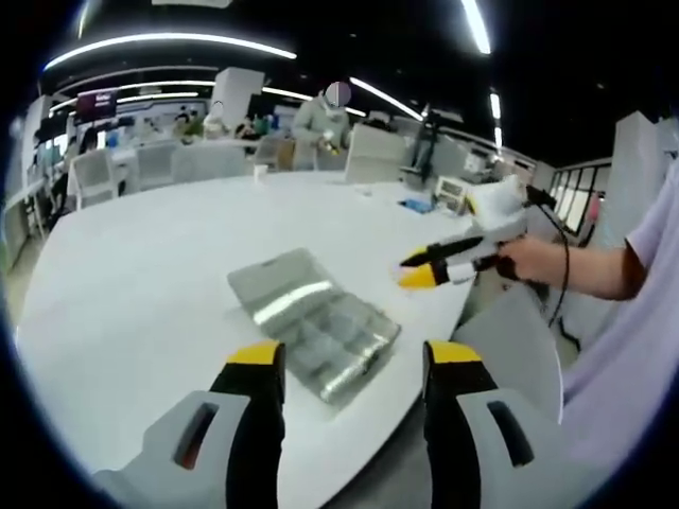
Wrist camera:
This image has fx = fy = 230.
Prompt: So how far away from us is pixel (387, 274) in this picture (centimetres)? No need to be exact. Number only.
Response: 55

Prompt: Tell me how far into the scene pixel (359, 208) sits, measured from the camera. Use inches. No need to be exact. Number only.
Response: 38

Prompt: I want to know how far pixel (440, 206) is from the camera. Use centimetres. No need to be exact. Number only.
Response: 121

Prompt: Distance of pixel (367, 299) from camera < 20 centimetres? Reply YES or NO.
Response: NO

